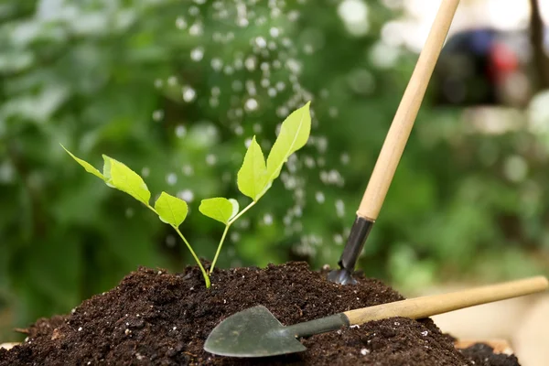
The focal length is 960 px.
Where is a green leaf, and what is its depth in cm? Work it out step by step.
Location: (289, 140)
Endpoints: (268, 180), (309, 102)
Size in pixels = sqrt((309 - 268)**2 + (180 - 102)**2) = 88 px
True size ~ 5.9 cm
Depth = focal length * true size / size in pixels = 960 * 5.9 / 88 = 64.4 cm
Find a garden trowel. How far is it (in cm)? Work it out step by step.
Location: (284, 339)
Endpoints: (204, 345), (547, 285)
Size in pixels = sqrt((547 - 204)**2 + (345 - 285)**2) = 348 px
True size ~ 22.2 cm
Depth = focal length * true size / size in pixels = 960 * 22.2 / 348 = 61.2 cm
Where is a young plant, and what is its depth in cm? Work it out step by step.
Location: (213, 207)
Endpoints: (107, 185), (305, 143)
Size in pixels = sqrt((305 - 107)**2 + (185 - 143)**2) = 202 px
True size ~ 13.4 cm
Depth = focal length * true size / size in pixels = 960 * 13.4 / 202 = 63.7 cm
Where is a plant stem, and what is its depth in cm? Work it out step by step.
Location: (190, 249)
Endpoints: (149, 205), (210, 285)
Size in pixels = sqrt((210 - 149)**2 + (285 - 205)**2) = 101 px
True size ~ 6.9 cm
Depth = focal length * true size / size in pixels = 960 * 6.9 / 101 = 65.6 cm
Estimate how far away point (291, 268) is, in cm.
69.1
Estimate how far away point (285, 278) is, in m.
0.677
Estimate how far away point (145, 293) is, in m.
0.656
